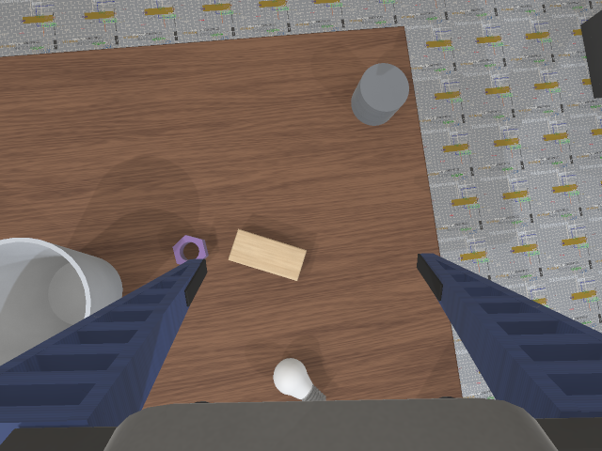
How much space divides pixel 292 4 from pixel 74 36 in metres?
0.610

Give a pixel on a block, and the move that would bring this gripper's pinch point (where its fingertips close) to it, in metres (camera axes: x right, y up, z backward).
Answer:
(267, 255), offset (-0.033, -0.013, -0.182)

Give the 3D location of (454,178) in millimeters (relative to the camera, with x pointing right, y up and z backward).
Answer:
(451, 136, -1026)

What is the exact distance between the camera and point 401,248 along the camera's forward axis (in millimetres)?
335

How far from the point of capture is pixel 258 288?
321 mm

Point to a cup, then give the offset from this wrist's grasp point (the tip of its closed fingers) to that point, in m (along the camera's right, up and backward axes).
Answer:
(48, 291), offset (-0.221, -0.044, -0.178)

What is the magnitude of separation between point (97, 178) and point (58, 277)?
9.3cm

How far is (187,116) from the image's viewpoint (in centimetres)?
32.6

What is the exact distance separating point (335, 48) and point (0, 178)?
32.8 cm

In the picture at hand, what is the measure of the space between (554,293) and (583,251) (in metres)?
0.159

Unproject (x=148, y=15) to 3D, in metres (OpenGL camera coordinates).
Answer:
(-0.428, 0.588, -0.979)

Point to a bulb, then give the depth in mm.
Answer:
(295, 381), 290 mm

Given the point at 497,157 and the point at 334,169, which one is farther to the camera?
the point at 497,157

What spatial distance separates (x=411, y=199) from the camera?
33.9cm

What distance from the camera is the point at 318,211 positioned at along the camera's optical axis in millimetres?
330

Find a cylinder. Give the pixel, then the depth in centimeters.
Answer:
(379, 94), 30.7 centimeters

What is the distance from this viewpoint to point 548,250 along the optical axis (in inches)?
40.79

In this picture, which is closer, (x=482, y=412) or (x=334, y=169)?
(x=482, y=412)

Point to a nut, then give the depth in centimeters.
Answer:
[182, 245], 30.5 centimeters

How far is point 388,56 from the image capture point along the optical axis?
0.347 meters

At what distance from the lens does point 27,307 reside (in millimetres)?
279

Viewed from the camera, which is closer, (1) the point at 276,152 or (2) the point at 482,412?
(2) the point at 482,412
